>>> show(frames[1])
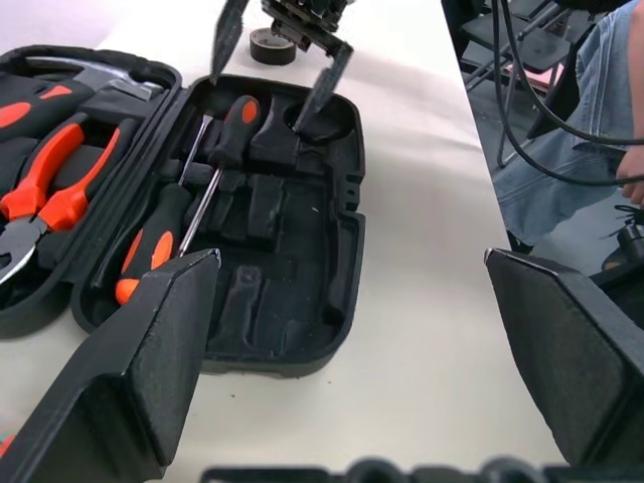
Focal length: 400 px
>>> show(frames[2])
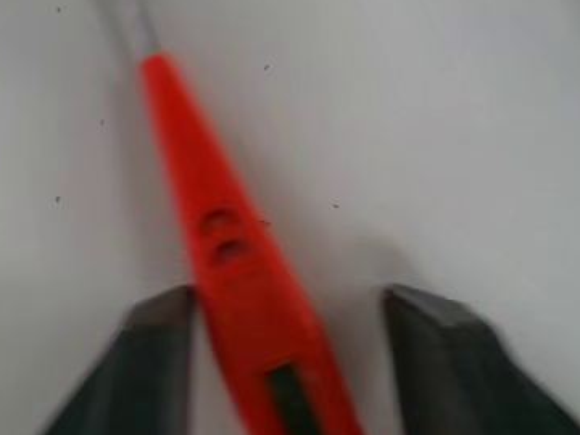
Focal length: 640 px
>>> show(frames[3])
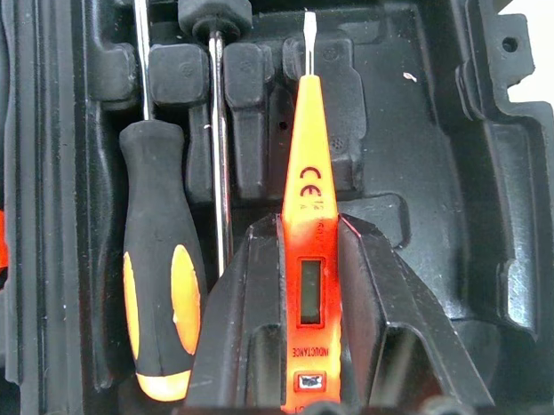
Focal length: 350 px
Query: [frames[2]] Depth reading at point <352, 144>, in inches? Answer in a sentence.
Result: The z-distance from the camera to point <352, 144> is 4.1 inches.
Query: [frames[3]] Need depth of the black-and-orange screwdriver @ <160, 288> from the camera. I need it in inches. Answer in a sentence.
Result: The camera sees the black-and-orange screwdriver @ <160, 288> at a depth of 3.9 inches.
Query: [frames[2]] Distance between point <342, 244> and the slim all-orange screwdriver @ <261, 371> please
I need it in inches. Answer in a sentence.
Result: The segment joining point <342, 244> and the slim all-orange screwdriver @ <261, 371> has a length of 1.0 inches.
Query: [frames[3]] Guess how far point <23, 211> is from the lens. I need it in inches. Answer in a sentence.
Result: Measured from the camera, point <23, 211> is 3.9 inches away.
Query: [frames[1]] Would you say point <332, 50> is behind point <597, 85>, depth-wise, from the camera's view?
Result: No.
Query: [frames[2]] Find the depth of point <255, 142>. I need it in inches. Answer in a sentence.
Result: Point <255, 142> is at a depth of 4.1 inches.
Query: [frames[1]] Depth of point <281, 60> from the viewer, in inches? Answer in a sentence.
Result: The range from the camera to point <281, 60> is 16.0 inches.
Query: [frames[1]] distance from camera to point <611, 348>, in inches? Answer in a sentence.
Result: The depth of point <611, 348> is 2.4 inches.
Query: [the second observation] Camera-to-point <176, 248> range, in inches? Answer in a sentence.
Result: From the lens, point <176, 248> is about 4.0 inches away.
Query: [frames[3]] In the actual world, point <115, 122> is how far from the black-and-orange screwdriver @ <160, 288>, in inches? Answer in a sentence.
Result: The real-world distance between point <115, 122> and the black-and-orange screwdriver @ <160, 288> is approximately 2.1 inches.
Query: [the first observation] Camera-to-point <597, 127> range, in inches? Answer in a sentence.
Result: Seen from the camera, point <597, 127> lies at a depth of 32.2 inches.
